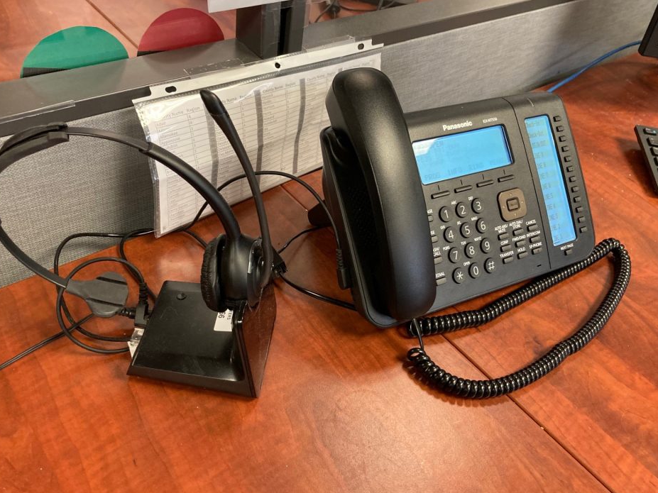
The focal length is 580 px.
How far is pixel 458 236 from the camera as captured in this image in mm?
634

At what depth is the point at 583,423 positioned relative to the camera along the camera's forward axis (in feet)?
1.92

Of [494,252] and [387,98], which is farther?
[494,252]

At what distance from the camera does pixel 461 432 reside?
565 millimetres

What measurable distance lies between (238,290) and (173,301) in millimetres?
149

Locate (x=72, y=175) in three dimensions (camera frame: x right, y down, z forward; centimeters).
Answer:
(-27, -7, 60)

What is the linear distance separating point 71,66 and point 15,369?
0.31 metres

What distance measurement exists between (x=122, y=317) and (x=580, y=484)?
48 centimetres

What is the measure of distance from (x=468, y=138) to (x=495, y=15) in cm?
30

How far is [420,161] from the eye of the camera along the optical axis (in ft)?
2.03

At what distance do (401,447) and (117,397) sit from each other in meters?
0.27

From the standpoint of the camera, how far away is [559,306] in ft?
2.26

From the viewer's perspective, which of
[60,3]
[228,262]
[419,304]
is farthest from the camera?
[60,3]

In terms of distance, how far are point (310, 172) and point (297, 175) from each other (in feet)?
0.07

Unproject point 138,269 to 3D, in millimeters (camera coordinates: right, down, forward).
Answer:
(-215, 26, 654)

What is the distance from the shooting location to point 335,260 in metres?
0.70

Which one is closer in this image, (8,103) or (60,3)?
(8,103)

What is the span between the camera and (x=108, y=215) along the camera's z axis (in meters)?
0.67

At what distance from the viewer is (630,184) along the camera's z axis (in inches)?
33.7

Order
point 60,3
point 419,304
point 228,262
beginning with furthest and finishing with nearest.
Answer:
point 60,3 → point 419,304 → point 228,262

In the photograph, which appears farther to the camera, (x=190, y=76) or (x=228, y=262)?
(x=190, y=76)

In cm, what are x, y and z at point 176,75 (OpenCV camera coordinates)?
(-16, -18, 61)

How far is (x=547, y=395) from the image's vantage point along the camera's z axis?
604mm
